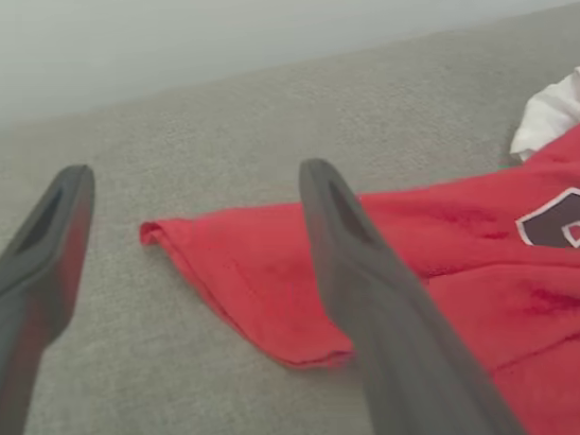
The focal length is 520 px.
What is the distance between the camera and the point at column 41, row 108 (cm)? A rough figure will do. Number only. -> 48
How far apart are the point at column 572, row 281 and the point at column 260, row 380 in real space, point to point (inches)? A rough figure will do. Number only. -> 5
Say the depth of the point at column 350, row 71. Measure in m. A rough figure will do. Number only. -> 0.41
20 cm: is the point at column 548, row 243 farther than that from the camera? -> yes
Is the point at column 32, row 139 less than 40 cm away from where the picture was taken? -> yes
